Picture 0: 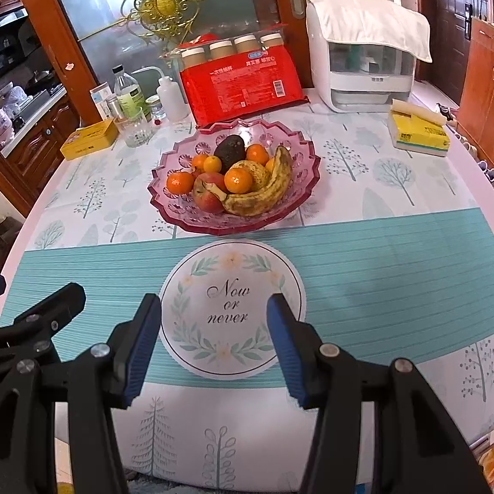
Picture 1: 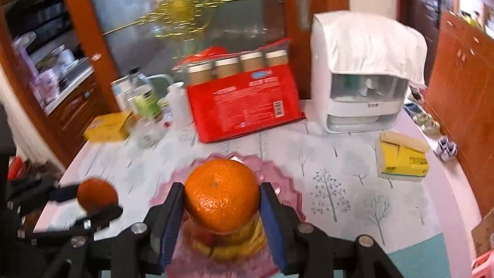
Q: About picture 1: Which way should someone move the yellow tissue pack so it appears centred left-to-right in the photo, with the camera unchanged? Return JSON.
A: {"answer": "right"}
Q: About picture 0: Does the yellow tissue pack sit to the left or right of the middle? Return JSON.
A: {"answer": "right"}
